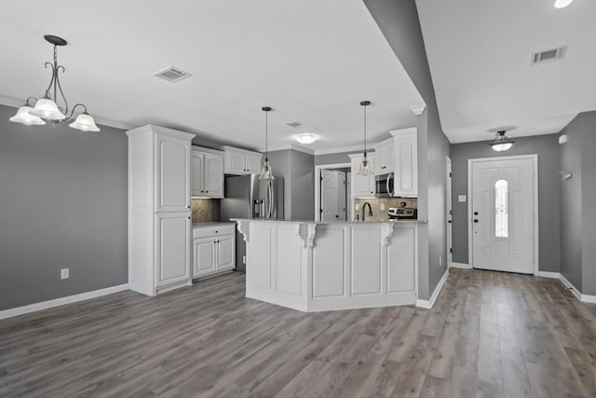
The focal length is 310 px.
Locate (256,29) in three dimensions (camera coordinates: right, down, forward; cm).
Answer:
(-28, -113, 204)

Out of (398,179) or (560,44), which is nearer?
(560,44)

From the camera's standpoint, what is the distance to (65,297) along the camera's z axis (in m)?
3.78

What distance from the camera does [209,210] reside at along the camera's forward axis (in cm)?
582

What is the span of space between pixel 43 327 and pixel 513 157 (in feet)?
23.6

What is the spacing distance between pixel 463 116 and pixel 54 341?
5517 mm

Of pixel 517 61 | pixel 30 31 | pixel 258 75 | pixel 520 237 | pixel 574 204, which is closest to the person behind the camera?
pixel 30 31

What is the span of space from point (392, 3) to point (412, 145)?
2207 millimetres

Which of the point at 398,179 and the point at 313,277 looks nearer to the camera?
the point at 313,277

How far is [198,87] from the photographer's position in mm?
3049

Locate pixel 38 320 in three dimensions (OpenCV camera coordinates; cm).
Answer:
(-278, 130, 327)

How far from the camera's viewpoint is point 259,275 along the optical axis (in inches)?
156

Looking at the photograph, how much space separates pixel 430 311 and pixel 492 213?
3.16 meters

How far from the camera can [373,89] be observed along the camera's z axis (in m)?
3.07

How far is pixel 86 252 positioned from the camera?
3.98m

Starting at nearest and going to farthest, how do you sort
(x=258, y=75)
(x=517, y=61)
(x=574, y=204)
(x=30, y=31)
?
1. (x=30, y=31)
2. (x=258, y=75)
3. (x=517, y=61)
4. (x=574, y=204)

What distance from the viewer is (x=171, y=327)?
10.1 feet

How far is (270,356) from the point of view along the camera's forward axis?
2492 mm

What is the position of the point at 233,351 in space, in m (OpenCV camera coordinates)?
(-0.54, 1.28, 2.57)

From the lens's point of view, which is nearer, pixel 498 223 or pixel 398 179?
pixel 398 179

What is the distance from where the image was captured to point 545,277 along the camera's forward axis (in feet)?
17.0

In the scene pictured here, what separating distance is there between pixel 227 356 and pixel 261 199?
10.9 ft

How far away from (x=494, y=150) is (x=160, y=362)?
606 centimetres
